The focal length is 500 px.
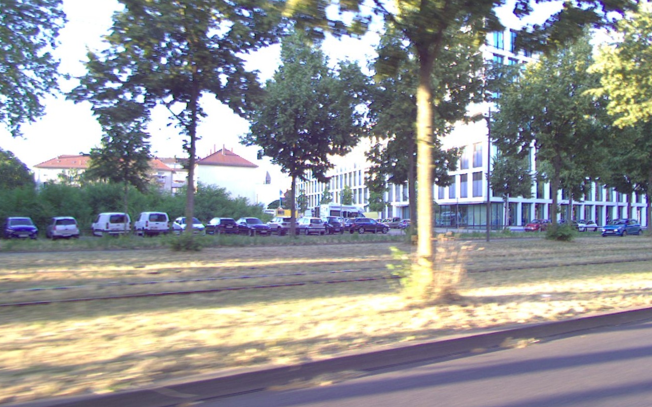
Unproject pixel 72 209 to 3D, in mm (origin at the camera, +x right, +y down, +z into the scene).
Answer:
(-20614, 460, 39506)

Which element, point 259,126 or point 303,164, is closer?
point 259,126

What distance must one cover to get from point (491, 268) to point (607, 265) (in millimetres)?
3497

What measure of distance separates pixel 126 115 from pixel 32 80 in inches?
645

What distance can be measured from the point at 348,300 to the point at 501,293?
2.41 m

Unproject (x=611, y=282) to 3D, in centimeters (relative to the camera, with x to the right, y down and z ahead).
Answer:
(519, 138, 930)

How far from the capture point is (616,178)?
2094 inches

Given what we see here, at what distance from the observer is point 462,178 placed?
208ft

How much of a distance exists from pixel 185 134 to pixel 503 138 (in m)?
19.3

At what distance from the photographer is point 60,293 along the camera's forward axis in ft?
25.1

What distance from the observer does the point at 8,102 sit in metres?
29.2

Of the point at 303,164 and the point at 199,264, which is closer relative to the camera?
the point at 199,264

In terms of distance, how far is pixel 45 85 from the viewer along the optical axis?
28.7 m

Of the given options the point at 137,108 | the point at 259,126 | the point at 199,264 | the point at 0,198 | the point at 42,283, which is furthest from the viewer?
the point at 0,198

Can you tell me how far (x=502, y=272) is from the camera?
1127cm

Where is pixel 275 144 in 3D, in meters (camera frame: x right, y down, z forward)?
(-3.03, -3.35, 29.58)

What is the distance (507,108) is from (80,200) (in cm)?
3430

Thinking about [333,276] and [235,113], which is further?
[235,113]

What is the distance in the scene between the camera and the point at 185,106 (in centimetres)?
1595

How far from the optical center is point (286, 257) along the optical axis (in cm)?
1420

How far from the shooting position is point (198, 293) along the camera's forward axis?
806 cm

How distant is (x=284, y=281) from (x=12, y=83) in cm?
2579

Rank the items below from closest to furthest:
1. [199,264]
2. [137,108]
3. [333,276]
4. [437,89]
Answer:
1. [437,89]
2. [333,276]
3. [199,264]
4. [137,108]
